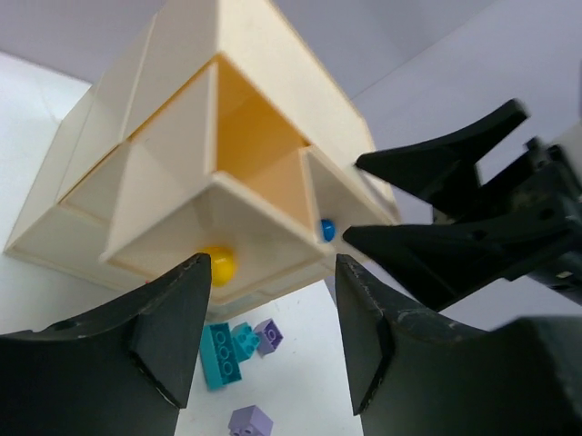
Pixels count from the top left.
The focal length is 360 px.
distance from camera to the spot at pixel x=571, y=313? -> 0.554 m
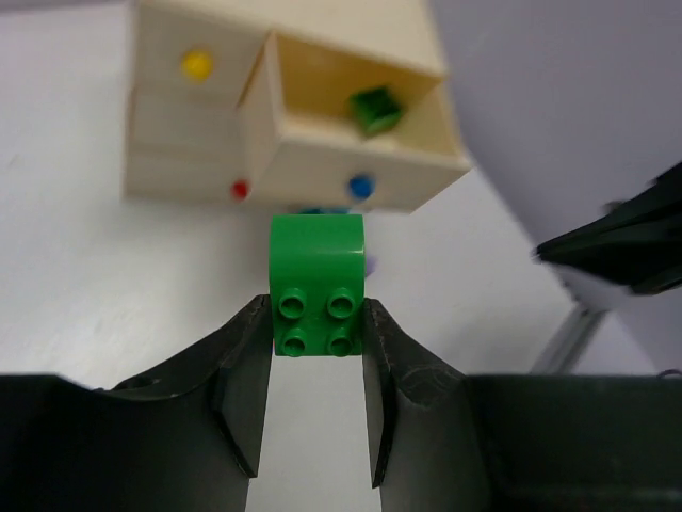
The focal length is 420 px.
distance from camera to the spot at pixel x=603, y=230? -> 0.285 m
